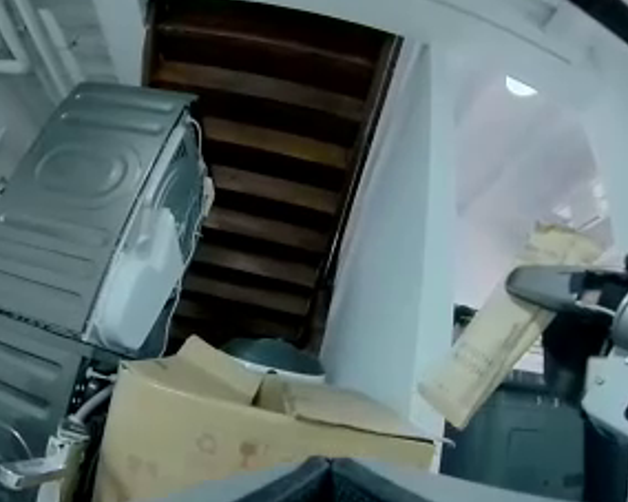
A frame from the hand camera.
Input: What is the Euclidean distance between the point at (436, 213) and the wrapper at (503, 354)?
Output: Around 76.4 cm.
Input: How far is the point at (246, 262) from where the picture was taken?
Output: Around 226.1 cm.
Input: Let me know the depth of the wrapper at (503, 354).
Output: Around 23.9 cm.
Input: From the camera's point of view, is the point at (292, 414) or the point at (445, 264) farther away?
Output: The point at (445, 264).
